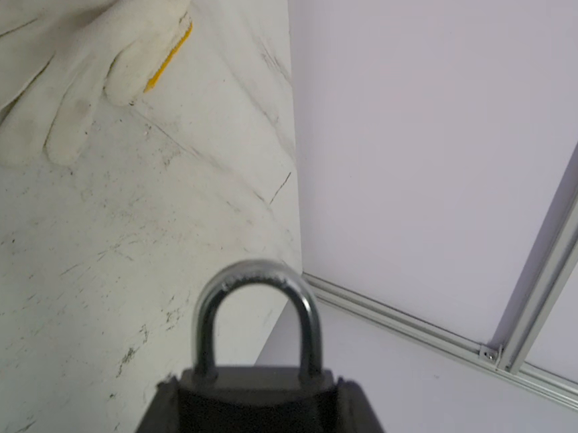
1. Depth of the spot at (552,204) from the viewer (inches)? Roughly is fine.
24
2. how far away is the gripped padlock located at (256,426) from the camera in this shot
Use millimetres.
91
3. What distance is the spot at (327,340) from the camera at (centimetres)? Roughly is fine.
90
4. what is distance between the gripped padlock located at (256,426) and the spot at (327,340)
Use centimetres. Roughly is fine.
83
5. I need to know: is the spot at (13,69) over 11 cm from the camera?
yes
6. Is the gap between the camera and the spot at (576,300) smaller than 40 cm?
no
